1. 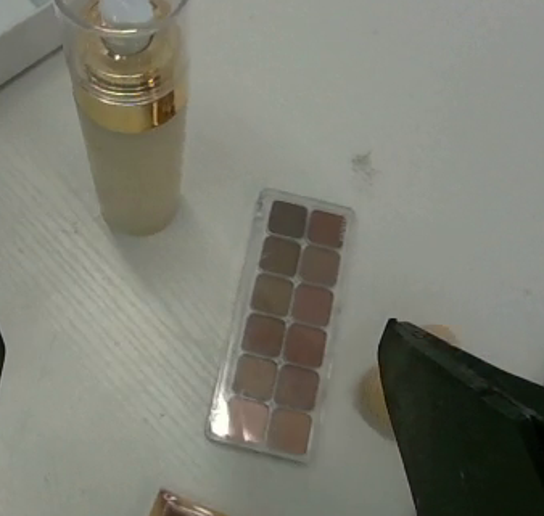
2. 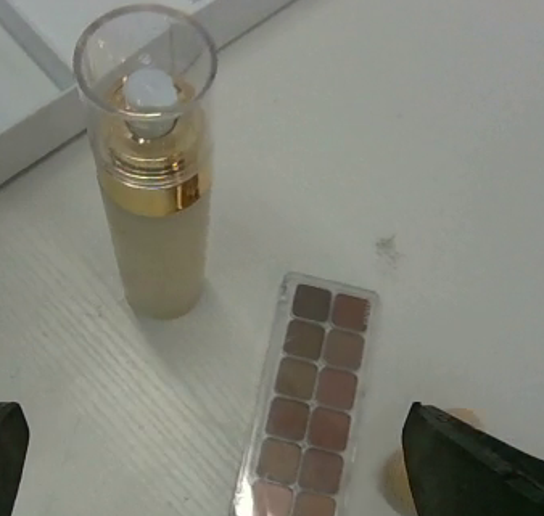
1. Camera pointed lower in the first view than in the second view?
yes
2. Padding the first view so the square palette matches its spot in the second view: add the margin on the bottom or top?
top
